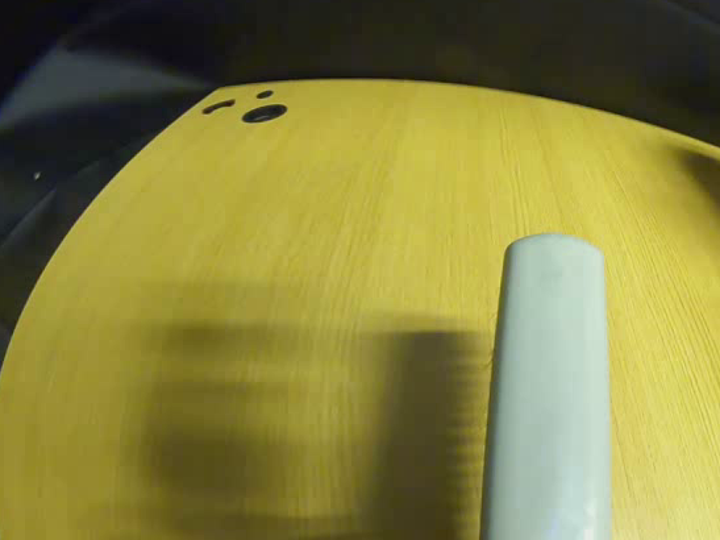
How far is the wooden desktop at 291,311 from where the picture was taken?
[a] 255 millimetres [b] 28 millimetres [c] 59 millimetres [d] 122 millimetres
a
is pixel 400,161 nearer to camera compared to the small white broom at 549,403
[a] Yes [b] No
b
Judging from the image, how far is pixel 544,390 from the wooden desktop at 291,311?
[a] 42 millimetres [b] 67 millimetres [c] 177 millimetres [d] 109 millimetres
c
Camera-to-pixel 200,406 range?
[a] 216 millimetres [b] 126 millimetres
a
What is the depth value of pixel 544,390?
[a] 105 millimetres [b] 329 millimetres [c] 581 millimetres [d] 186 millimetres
a
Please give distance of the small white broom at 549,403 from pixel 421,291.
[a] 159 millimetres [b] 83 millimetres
a
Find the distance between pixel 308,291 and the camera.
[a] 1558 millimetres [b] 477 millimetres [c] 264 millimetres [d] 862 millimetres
c
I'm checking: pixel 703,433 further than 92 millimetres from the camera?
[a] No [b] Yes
b
